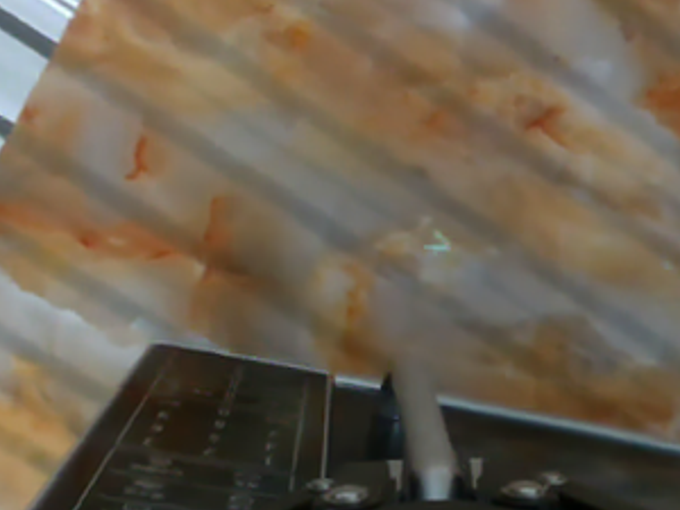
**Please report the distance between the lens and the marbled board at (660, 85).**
46.2 cm

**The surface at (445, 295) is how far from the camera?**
48.0 cm

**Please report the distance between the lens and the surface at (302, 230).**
47.5 cm

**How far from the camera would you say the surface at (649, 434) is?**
49.2 cm

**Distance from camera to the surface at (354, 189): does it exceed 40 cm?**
Yes

